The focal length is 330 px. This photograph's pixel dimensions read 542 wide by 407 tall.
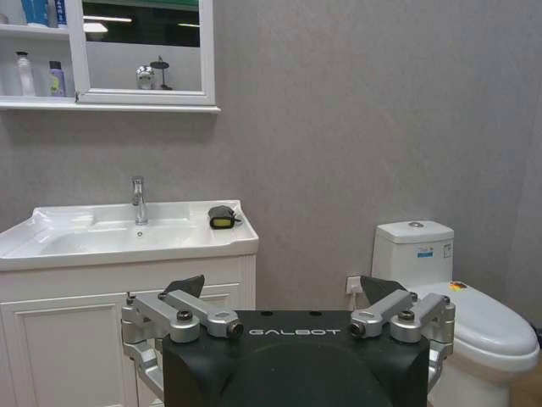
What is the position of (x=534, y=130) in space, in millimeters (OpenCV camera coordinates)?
(1405, -397, 1715)

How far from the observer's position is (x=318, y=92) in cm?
143.7

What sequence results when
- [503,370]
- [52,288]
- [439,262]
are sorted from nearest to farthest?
[52,288]
[503,370]
[439,262]

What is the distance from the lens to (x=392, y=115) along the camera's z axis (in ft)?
5.023

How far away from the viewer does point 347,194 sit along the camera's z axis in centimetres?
157.1

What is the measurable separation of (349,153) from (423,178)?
16.66 inches

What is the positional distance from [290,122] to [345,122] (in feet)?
0.846

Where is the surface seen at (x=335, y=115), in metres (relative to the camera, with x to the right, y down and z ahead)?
(0.309, -0.403, 1.476)

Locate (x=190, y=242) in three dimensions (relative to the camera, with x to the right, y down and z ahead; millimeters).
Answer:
(-284, 136, 1243)

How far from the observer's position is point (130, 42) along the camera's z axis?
3.823ft

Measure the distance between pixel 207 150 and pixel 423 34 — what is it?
1.104 metres

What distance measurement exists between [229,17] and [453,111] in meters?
1.133

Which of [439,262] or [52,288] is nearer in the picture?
[52,288]

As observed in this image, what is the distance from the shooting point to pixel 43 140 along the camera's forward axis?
1.250 meters

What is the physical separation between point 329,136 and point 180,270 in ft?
2.933

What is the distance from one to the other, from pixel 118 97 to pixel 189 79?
0.261m

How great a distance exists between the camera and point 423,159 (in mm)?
1615

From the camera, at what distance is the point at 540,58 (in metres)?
1.628

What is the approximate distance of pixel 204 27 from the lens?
46.73 inches

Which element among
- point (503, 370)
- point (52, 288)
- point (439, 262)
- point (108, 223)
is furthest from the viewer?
point (439, 262)

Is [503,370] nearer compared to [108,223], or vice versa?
[503,370]

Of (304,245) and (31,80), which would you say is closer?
(31,80)

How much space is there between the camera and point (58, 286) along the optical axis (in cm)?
92.1
